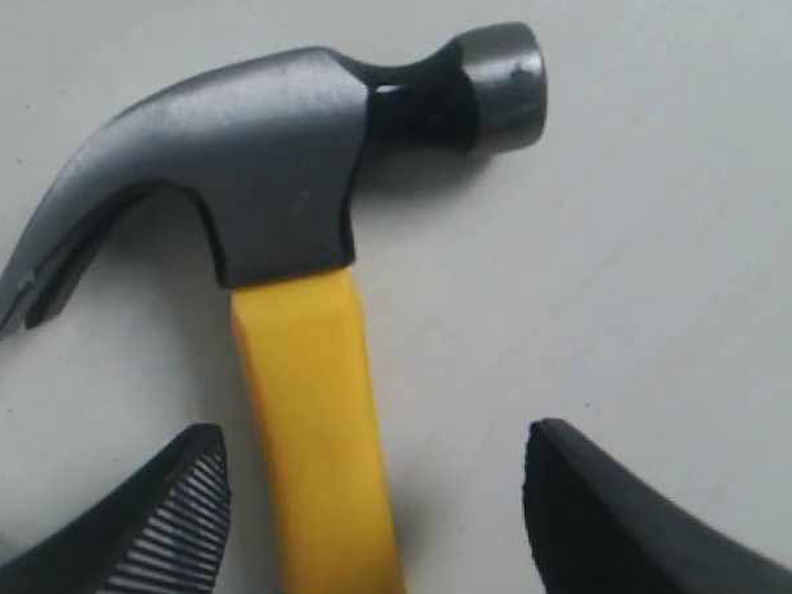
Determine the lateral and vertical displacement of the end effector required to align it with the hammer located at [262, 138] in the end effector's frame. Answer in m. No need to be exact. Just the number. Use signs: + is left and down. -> 0.02, -0.06
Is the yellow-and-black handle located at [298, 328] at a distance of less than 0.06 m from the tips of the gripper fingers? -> yep
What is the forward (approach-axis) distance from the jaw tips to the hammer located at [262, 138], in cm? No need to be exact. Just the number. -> 1
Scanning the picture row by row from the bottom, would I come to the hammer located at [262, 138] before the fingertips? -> nope
